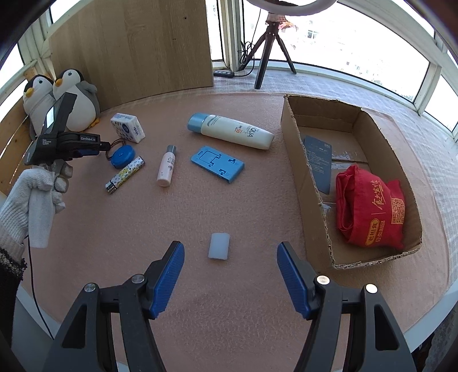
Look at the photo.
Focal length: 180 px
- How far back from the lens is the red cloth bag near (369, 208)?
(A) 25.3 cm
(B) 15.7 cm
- (B) 15.7 cm
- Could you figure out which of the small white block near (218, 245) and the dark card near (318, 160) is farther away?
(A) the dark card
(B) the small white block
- (A) the dark card
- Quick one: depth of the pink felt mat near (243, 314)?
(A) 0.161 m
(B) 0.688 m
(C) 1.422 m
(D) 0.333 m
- (A) 0.161 m
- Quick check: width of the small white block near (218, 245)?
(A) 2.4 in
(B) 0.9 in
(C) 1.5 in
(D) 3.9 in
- (B) 0.9 in
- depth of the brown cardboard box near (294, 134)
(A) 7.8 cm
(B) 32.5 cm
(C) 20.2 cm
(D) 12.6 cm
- (C) 20.2 cm
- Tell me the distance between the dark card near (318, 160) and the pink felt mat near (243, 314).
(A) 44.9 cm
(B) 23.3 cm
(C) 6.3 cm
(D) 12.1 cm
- (B) 23.3 cm
